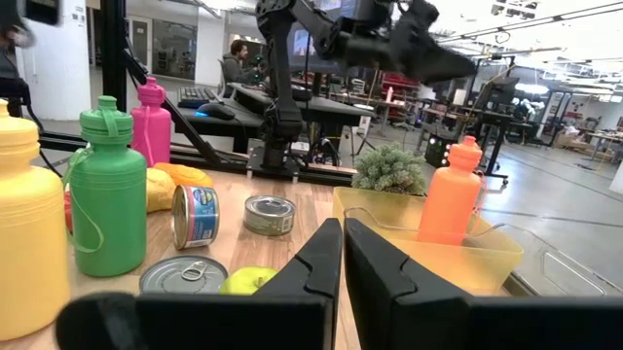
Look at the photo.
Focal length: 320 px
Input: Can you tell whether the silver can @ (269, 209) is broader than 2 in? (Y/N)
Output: Y
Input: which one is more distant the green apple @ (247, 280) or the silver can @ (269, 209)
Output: The silver can
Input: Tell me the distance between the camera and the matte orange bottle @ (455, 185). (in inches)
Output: About 19.4 in
